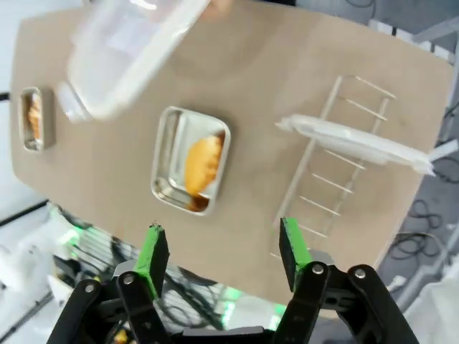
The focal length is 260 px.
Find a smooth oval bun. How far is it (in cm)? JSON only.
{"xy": [203, 159], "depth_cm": 45.3}
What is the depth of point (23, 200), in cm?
122.6
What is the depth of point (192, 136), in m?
0.50
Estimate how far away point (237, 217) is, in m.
0.51
